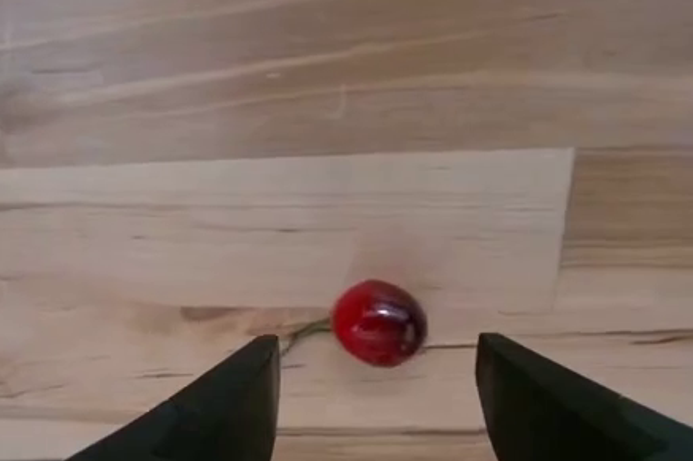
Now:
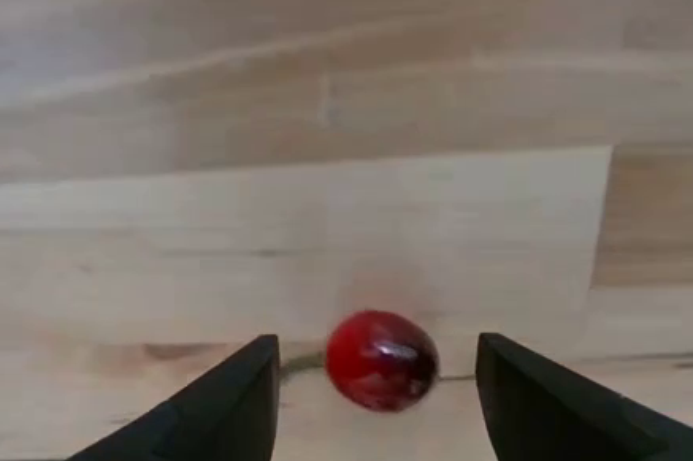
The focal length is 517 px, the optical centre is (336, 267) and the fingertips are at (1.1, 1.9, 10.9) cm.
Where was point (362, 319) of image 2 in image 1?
[364, 286]
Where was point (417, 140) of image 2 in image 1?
[415, 138]
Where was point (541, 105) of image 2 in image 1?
[516, 113]
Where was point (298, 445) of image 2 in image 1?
[307, 403]
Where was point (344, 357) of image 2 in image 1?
[348, 316]
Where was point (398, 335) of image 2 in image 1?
[394, 300]
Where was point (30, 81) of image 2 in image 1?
[110, 81]
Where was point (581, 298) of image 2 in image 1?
[551, 278]
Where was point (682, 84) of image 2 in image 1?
[633, 99]
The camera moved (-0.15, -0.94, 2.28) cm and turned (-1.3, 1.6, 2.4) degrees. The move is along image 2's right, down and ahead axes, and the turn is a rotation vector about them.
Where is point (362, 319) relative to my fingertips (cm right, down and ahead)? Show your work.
Same point in image 1: (364, 286)
Lens distortion: small
Without the rotation = (364, 286) rotated by (1.3, -1.6, -2.4) degrees = (350, 273)
Disparity in y = 273 − 319 = -46 px
Pixels from centre = 273 − 267 = 6 px
Depth = (focal length × move down − pixels from centre × move ahead) ÷ disparity = (517 × (-0.94) − 6 × 2.28) ÷ (-46) = (-485.98 − 13.68) ÷ (-46) = -499.66 ÷ (-46) = 10.9 cm
Right of the camera = (x − centre x) × depth ÷ focal length = (362 − 336) × 10.9 ÷ 517 = 0.5 cm
Down from the camera = (y − centre y) × depth ÷ focal length = (319 − 267) × 10.9 ÷ 517 = 1.1 cm
From the fingertips = (right, down, depth) − fingertips = (0.5, 1.1, 10.9) − (1.1, 1.9, 10.9) = (-0.6, -0.8, 0.0) cm
Is that point where the fingertips would close? yes
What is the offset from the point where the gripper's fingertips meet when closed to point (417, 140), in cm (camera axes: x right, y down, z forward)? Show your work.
Same point in image 1: (415, 138)
Lens distortion: small
Without the rotation = (415, 138) rotated by (1.3, -1.6, -2.4) degrees = (395, 123)
Disparity in x = 395 − 417 = -22 px
Pixels from centre = 395 − 336 = 59 px
Depth = (focal length × move right − pixels from centre × move ahead) ÷ disparity = (517 × (-0.15) − 59 × 2.28) ÷ (-22) = (-77.55 − 134.52) ÷ (-22) = -212.07 ÷ (-22) = 9.6 cm
Right of the camera = (x − centre x) × depth ÷ focal length = (417 − 336) × 9.6 ÷ 517 = 1.5 cm
Down from the camera = (y − centre y) × depth ÷ focal length = (140 − 267) × 9.6 ÷ 517 = -2.4 cm
From the fingertips = (right, down, depth) − fingertips = (1.5, -2.4, 9.6) − (1.1, 1.9, 10.9) = (0.4, -4.3, -1.3) cm
Is that point where the fingertips would close? no
